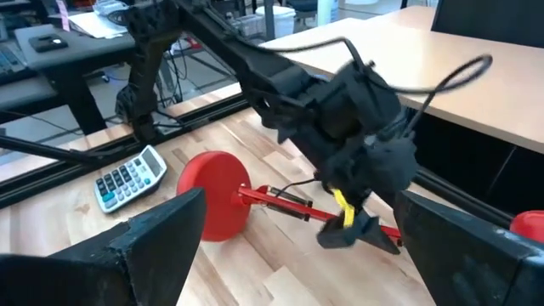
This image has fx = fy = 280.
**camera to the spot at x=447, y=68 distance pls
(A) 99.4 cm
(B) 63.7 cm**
(A)

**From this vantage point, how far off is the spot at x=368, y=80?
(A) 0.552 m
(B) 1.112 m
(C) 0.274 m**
(C)

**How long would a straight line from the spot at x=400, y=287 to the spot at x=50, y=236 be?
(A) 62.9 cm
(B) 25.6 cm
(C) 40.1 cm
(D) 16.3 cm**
(A)

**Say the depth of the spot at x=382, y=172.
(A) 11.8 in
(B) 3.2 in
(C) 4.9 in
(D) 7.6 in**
(A)

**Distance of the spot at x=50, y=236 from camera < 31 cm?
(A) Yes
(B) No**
(B)

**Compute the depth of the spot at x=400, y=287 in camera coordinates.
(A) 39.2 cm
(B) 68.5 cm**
(A)

